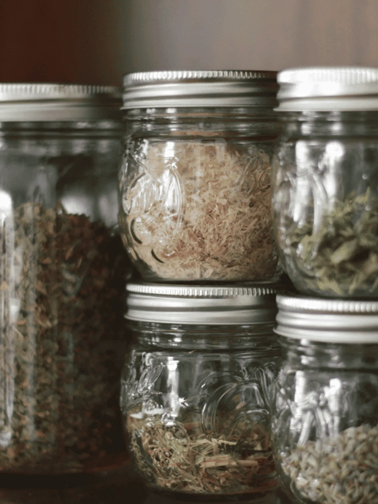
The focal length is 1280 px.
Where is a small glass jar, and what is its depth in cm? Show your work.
Pixel: (200, 389)
Edges: (194, 287), (208, 498)
Span in pixels = √((208 - 194)² + (498 - 287)²) = 211 px
Physical span ≈ 9.7 cm
Depth = focal length × physical span / span in pixels = 1280 × 9.7 / 211 = 58.8 cm
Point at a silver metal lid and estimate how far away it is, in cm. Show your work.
Pixel: (200, 89)
Edges: (124, 89), (277, 88)
Span in pixels = √((277 - 124)² + (89 - 88)²) = 153 px
Physical span ≈ 6.9 cm
Depth = focal length × physical span / span in pixels = 1280 × 6.9 / 153 = 57.7 cm
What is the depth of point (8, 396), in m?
0.622
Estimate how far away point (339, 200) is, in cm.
52.4
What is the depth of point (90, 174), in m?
0.631
